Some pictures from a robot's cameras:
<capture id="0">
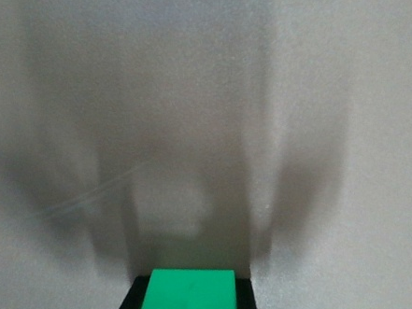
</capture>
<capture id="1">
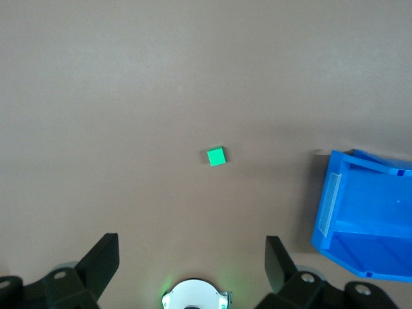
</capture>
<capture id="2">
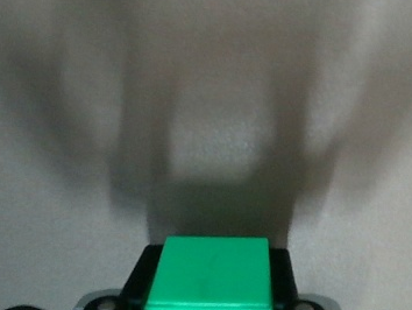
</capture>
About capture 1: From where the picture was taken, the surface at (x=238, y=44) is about 54 centimeters away.
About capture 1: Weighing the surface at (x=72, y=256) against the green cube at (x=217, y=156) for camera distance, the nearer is the green cube at (x=217, y=156).
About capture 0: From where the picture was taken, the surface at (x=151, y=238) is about 15 centimeters away.
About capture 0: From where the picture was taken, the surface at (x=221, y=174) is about 14 centimeters away.
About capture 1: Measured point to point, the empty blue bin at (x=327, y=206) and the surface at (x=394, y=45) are 38 centimeters apart.
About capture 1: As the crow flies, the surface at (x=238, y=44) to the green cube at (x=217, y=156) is 25 centimeters.
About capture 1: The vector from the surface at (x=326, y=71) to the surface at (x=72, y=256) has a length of 81 centimeters.
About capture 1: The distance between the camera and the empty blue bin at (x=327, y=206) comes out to 59 centimeters.
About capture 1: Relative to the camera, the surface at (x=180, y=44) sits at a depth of 54 centimeters.
